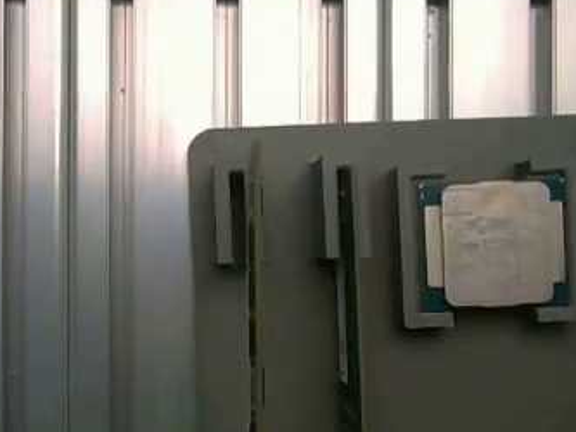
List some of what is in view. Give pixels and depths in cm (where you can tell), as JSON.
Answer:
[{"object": "holder", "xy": [448, 429], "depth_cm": 25.0}, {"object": "square silver processor", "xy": [499, 246], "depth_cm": 24.3}, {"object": "ribbed table", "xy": [16, 275], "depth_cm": 24.5}, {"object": "ram", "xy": [255, 327]}]

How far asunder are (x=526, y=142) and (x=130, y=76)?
149 millimetres

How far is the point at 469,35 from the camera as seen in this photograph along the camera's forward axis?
27.1 cm

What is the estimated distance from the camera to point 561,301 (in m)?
0.247

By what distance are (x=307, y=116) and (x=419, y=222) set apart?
58 mm

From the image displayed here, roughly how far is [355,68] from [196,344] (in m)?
0.120

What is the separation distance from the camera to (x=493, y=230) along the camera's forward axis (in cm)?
24.3

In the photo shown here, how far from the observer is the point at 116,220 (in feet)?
0.824

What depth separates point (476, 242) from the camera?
242 millimetres

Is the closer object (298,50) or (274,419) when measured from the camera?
(274,419)

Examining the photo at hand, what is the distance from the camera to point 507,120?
26.3 cm

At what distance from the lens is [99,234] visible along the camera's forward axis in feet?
0.819

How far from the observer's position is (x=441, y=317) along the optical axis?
0.241 meters

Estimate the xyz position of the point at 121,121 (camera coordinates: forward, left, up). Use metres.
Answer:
(0.255, 0.063, 0.035)

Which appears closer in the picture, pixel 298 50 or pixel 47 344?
pixel 47 344

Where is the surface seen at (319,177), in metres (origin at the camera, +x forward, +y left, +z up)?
(0.238, -0.010, 0.013)

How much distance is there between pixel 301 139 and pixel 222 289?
62mm
